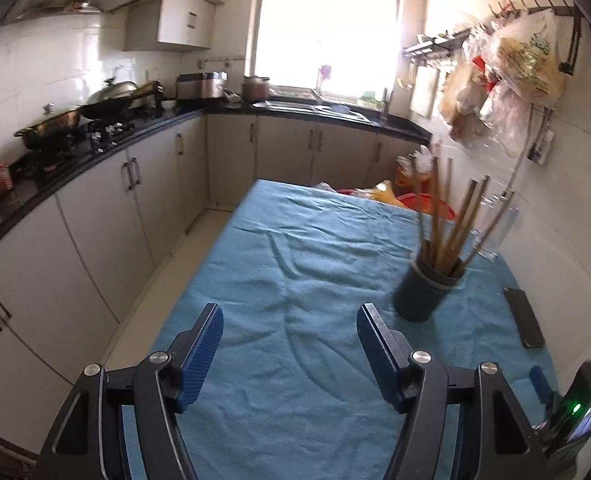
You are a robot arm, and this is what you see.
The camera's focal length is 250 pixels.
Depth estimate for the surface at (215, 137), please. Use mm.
I'd say 1500 mm.
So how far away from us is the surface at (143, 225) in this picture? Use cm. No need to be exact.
104 cm or so.
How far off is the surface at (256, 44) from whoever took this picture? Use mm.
Approximately 1578 mm.
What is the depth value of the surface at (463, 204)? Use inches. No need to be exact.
12 in, roughly.
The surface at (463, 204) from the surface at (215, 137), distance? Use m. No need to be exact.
Somewhere around 1.56 m.
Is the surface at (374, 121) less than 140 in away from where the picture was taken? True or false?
true
